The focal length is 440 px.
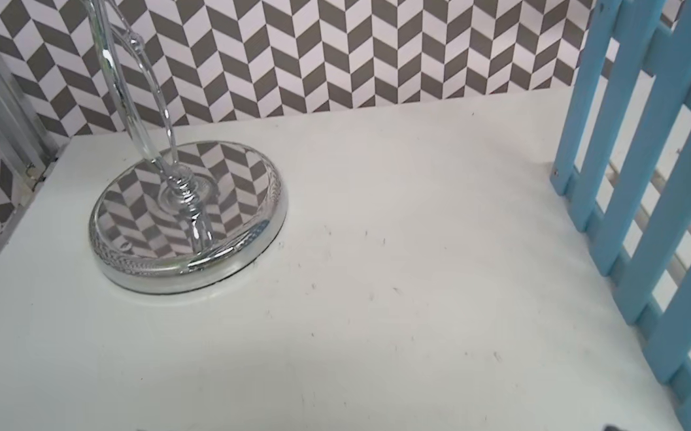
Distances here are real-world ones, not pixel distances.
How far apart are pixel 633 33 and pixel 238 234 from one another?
0.274m

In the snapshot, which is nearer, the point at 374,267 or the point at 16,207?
the point at 374,267

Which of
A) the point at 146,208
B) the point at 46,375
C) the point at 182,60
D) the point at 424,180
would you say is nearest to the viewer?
the point at 46,375

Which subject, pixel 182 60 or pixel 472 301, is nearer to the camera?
pixel 472 301

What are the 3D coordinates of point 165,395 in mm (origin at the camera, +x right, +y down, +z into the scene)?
(-105, 99, 268)

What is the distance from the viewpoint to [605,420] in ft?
0.776

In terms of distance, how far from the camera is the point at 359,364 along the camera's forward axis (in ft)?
0.885

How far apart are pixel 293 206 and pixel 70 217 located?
19.1 cm

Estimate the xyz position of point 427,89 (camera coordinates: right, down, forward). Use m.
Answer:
(0.091, -0.125, 0.459)

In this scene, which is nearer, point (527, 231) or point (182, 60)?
point (527, 231)

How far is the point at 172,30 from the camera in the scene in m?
0.407

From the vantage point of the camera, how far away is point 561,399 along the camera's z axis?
246 mm

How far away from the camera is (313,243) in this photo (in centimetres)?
33.8

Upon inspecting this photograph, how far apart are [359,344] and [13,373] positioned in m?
0.218

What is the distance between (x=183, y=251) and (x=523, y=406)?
23.6 cm

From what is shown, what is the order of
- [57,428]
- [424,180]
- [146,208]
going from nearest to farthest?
[57,428], [146,208], [424,180]

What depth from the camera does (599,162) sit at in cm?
28.0

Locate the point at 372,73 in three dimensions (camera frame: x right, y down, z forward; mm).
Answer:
(31, -136, 444)

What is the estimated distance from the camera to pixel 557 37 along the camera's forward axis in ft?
1.428

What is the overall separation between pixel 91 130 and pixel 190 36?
16.1cm

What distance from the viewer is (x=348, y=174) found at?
38.9 cm

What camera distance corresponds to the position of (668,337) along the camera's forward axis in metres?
0.233

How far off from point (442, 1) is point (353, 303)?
282mm
